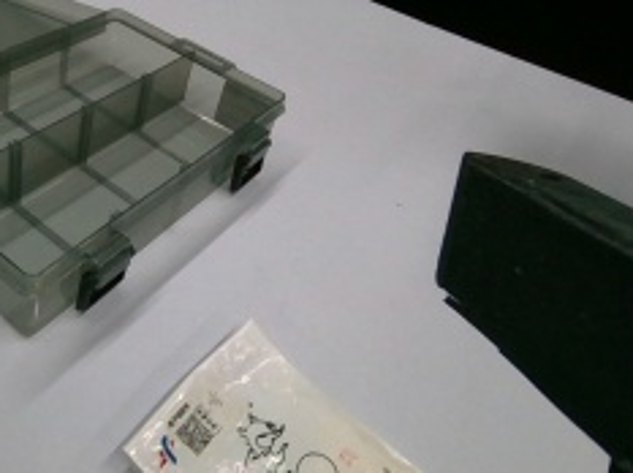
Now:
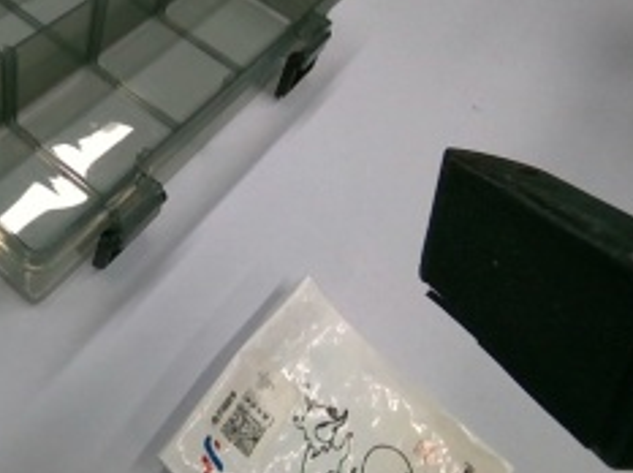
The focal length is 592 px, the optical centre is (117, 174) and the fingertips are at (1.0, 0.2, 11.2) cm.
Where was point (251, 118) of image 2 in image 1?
[209, 207]
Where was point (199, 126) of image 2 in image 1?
[159, 200]
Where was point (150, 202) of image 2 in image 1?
[121, 253]
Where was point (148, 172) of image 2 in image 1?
[120, 231]
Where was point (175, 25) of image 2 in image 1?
[149, 139]
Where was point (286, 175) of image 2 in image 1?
[237, 249]
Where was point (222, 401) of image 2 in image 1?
[177, 410]
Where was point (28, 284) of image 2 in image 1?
[23, 312]
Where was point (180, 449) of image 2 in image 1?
[142, 445]
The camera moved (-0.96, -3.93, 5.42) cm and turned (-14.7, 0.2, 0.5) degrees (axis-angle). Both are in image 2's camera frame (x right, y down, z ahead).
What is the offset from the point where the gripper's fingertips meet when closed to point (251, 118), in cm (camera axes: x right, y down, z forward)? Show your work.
In image 1: (209, 207)
Lens distortion: small
Without the rotation = (209, 207) rotated by (14.7, -0.2, -0.5) degrees = (208, 53)
Shift in y = 53 − 118 = -65 px
Pixels from centre = 53 − 174 = -121 px
Depth = (focal length × move down − pixels from centre × move ahead) / shift = (592 × (-3.93) − (-121) × 5.42) / (-65) = (-2326.56 − (-655.82)) / (-65) = -1670.74 / (-65) = 25.7 cm
Right of the camera = (x − centre x) × depth / focal length = (251 − 117) × 25.7 / 592 = 5.8 cm
Down from the camera = (y − centre y) × depth / focal length = (118 − 174) × 25.7 / 592 = -2.4 cm
Offset = (right, down, depth) − fingertips = (5.8, -2.4, 25.7) − (1.0, 0.2, 11.2) = (4.8, -2.6, 14.5) cm
Would the fingertips close on that exact spot? no
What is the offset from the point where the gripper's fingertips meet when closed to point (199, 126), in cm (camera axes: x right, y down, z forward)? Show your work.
In image 1: (159, 200)
Lens distortion: small
Without the rotation = (159, 200) rotated by (14.7, -0.2, -0.5) degrees = (157, 46)
Shift in y = 46 − 126 = -80 px
Pixels from centre = 46 − 174 = -128 px
Depth = (focal length × move down − pixels from centre × move ahead) / shift = (592 × (-3.93) − (-128) × 5.42) / (-80) = (-2326.56 − (-693.76)) / (-80) = -1632.8 / (-80) = 20.4 cm
Right of the camera = (x − centre x) × depth / focal length = (199 − 117) × 20.4 / 592 = 2.8 cm
Down from the camera = (y − centre y) × depth / focal length = (126 − 174) × 20.4 / 592 = -1.7 cm
Offset = (right, down, depth) − fingertips = (2.8, -1.7, 20.4) − (1.0, 0.2, 11.2) = (1.8, -1.9, 9.2) cm
Would the fingertips close on that exact spot? no
